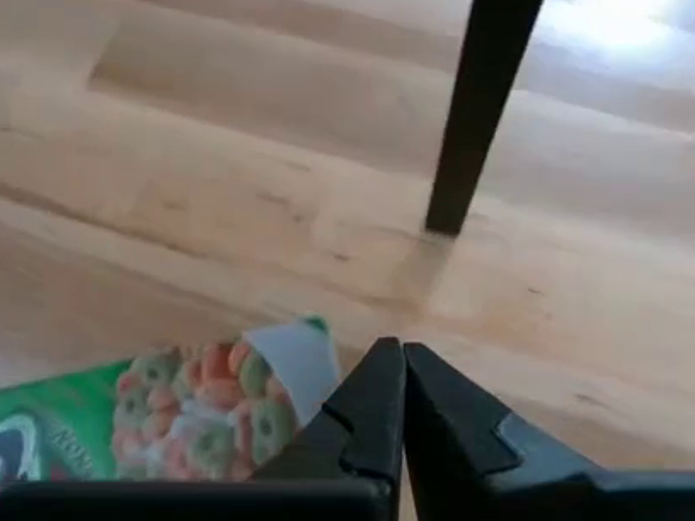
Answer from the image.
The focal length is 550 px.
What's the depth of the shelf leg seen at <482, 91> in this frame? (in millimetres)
108
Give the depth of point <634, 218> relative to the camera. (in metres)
0.172
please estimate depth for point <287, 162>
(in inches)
7.2
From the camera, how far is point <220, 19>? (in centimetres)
20.6
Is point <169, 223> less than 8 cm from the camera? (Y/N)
N
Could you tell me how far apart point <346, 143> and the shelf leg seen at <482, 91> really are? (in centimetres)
8.1
